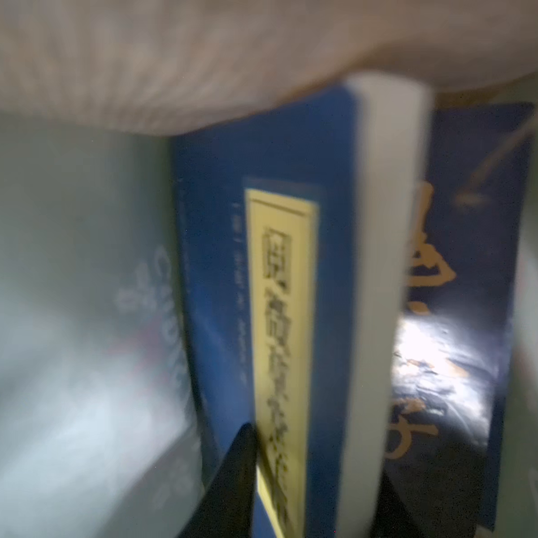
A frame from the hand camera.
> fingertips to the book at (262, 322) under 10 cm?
Yes
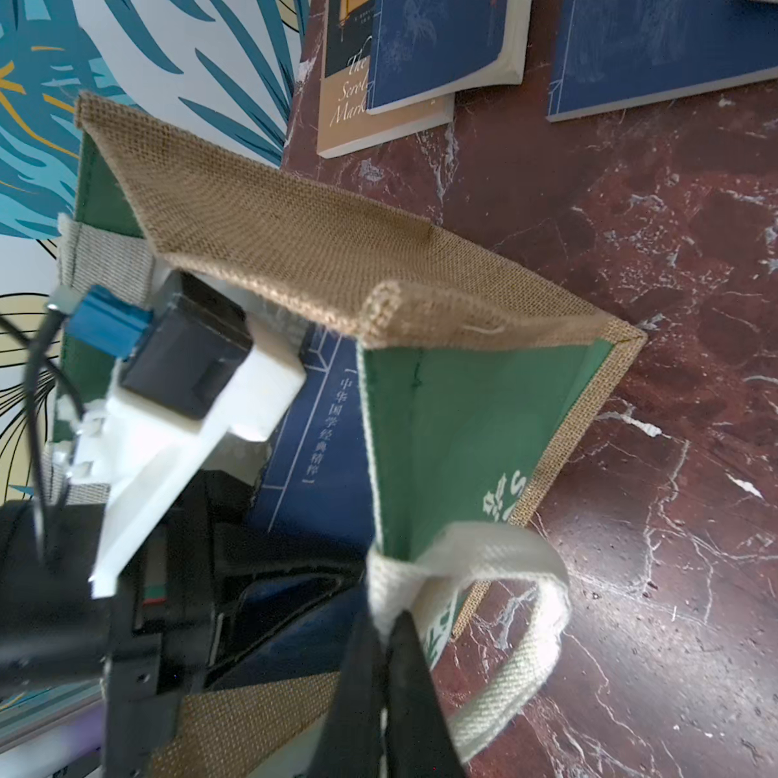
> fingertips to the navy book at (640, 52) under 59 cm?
Yes
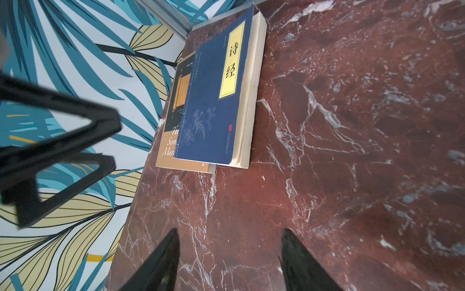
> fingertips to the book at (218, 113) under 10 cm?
No
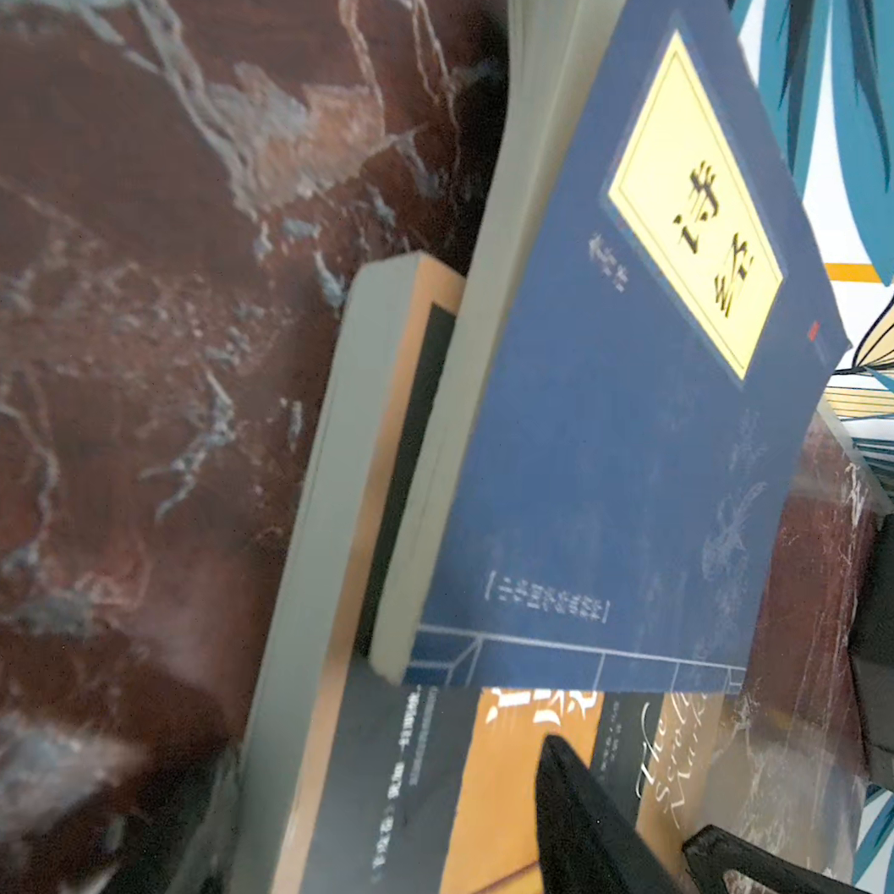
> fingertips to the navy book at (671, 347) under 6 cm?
No
